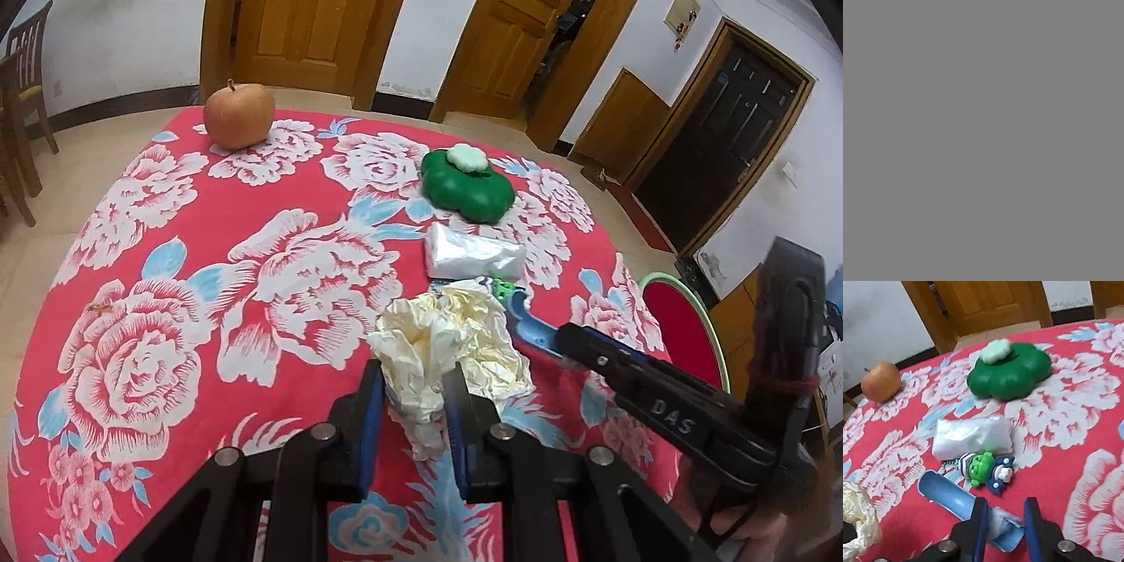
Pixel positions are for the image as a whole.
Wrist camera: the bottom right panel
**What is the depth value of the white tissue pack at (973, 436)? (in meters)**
0.18 m or so.

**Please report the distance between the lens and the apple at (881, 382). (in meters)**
0.34 m.

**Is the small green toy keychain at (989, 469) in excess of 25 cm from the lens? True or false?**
false

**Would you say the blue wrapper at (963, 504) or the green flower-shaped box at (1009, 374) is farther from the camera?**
The green flower-shaped box, I'd say.

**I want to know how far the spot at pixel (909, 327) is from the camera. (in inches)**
I'd estimate 69 in.

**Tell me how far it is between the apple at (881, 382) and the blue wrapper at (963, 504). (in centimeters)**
About 28 cm, straight-line.

